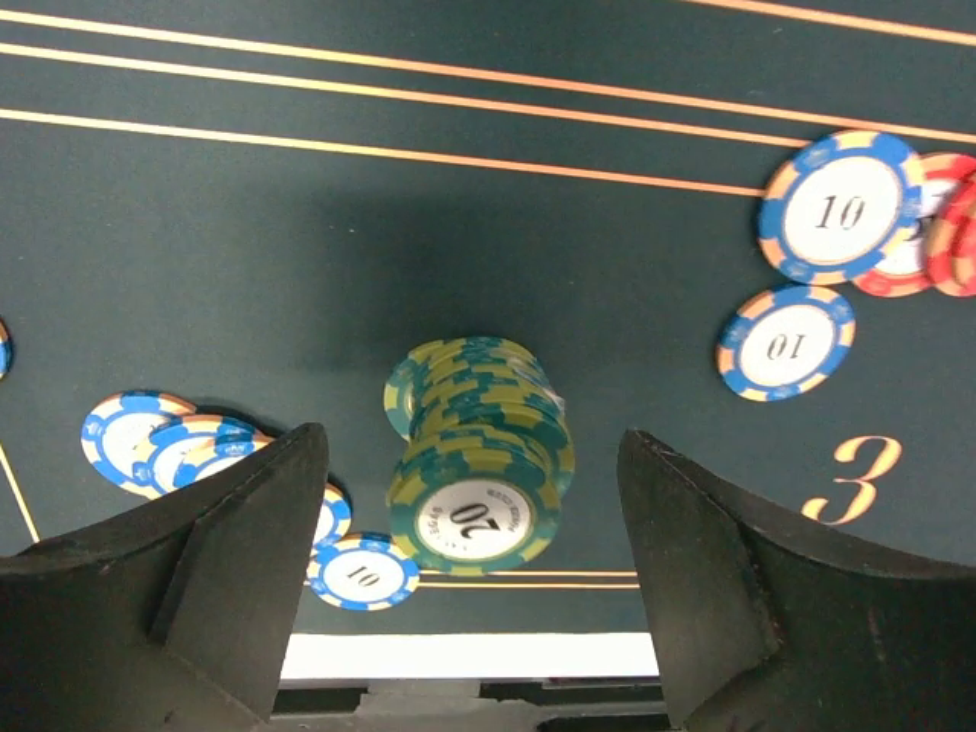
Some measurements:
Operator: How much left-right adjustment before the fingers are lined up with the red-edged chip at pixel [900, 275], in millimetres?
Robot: 119mm right
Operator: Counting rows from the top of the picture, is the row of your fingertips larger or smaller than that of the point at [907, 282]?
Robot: larger
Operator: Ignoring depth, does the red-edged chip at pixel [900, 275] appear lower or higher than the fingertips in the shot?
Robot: higher
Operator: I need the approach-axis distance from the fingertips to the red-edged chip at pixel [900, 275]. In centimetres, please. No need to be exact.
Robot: about 4cm
